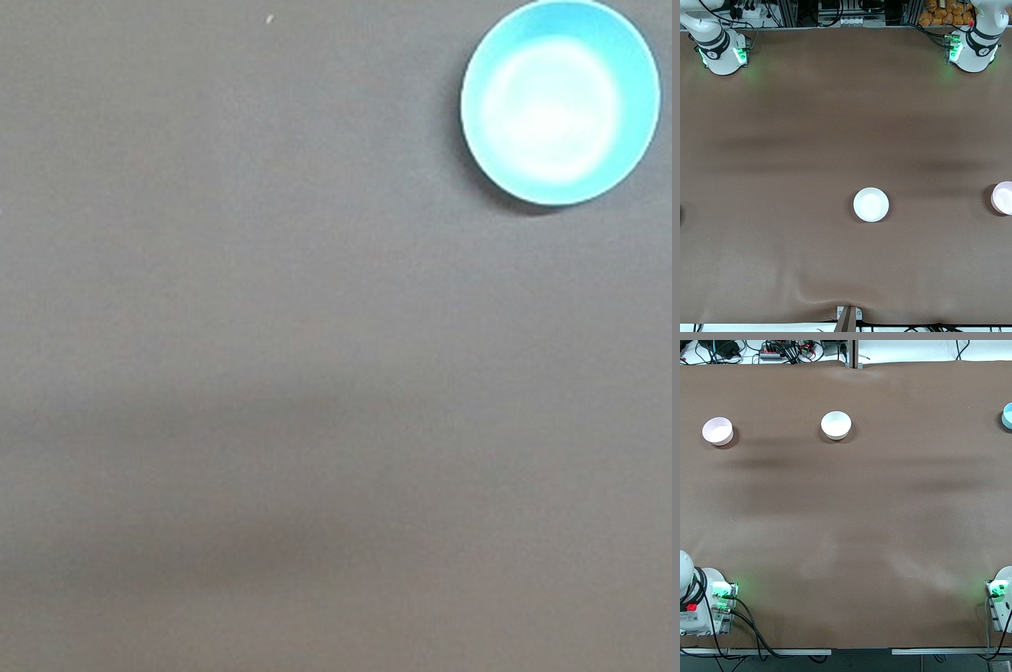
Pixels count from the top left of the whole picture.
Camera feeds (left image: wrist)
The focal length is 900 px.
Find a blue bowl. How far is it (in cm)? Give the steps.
Location: (559, 100)
Edges: (459, 102), (659, 102)
Span in pixels = 659 - 459 = 200 px
Real span: about 12.4 cm
Depth = focal length * real span / span in pixels = 900 * 12.4 / 200 = 55.8 cm
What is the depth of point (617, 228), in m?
0.592
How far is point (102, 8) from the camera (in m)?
0.577
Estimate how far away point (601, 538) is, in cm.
63.9
